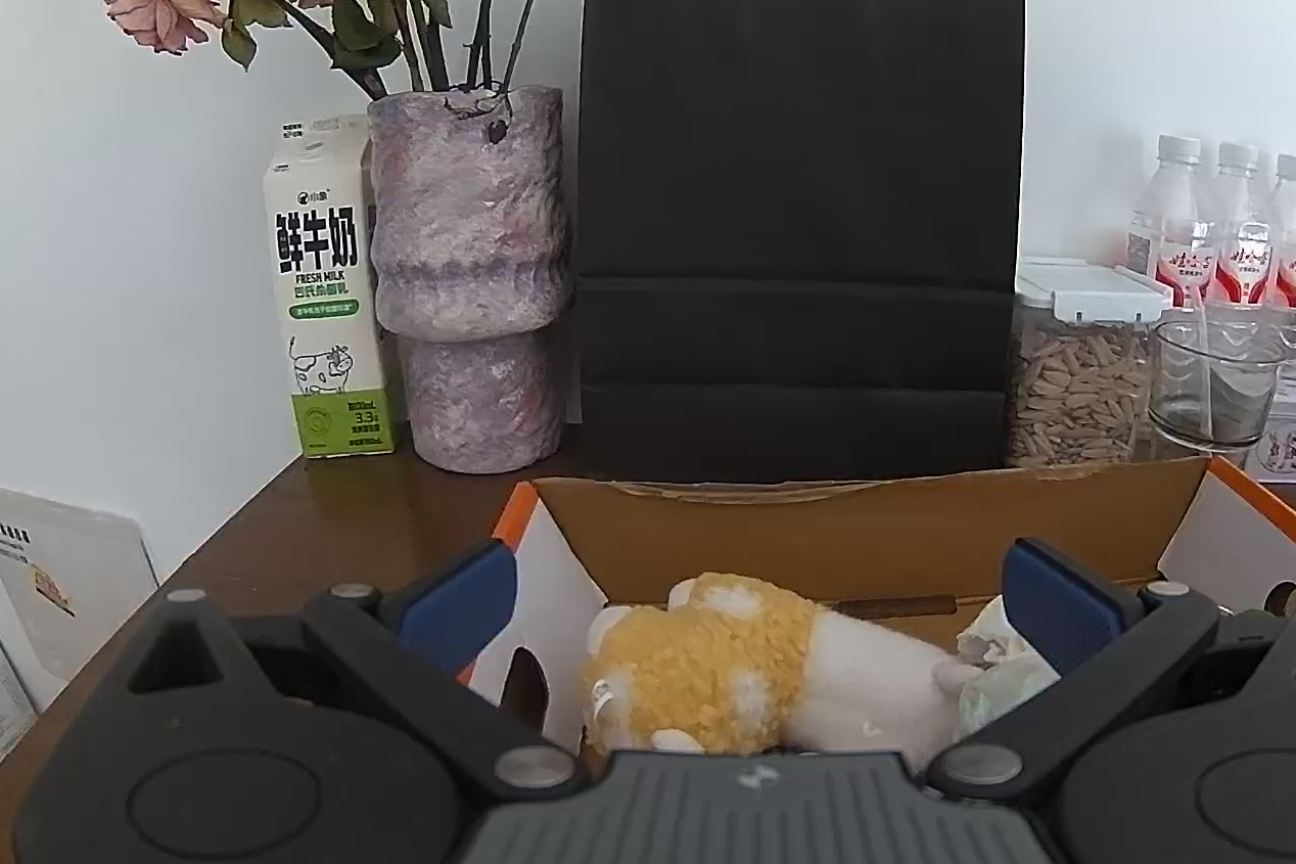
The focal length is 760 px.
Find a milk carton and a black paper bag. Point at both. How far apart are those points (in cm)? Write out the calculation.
Milk carton: pixel (328, 296), depth ≈ 45.0 cm
Black paper bag: pixel (798, 203), depth ≈ 42.5 cm
Gap across the image ≈ 31.3 cm
Depth gap = 45.0 - 42.5 = 2.5 cm
Distance = √(gap across the image² + depth gap²) = √(31.3² + 2.5²) = 31.4 cm
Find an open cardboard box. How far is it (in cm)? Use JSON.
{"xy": [870, 520], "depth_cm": 32.6}
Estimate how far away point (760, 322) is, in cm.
44.3
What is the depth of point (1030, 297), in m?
0.438
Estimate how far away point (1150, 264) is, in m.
0.494
